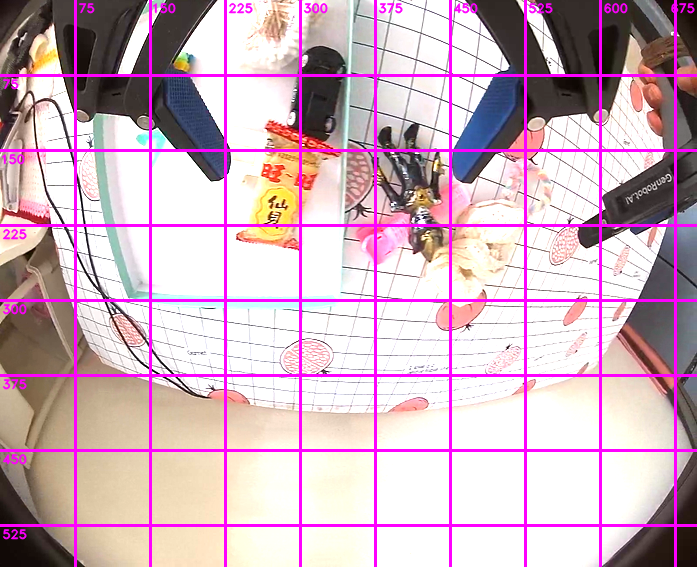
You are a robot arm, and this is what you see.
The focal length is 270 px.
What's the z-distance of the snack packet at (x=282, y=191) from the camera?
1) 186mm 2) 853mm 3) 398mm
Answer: 1) 186mm
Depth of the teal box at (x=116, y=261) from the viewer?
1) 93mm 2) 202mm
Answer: 2) 202mm
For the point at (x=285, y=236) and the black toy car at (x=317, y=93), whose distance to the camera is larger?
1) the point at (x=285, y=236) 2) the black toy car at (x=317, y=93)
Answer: 1) the point at (x=285, y=236)
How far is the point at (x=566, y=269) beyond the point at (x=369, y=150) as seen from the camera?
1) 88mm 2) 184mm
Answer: 1) 88mm
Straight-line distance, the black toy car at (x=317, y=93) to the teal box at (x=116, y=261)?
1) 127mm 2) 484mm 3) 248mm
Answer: 3) 248mm
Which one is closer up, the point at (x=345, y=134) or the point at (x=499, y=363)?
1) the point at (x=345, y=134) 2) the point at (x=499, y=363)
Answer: 1) the point at (x=345, y=134)
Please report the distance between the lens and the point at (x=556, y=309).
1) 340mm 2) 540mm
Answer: 1) 340mm
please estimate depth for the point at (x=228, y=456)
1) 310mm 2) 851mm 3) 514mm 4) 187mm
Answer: 1) 310mm
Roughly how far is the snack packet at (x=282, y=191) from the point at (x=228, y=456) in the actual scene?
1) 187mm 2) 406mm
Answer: 2) 406mm
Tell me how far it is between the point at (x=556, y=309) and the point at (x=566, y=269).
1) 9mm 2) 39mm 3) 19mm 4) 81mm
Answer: 4) 81mm
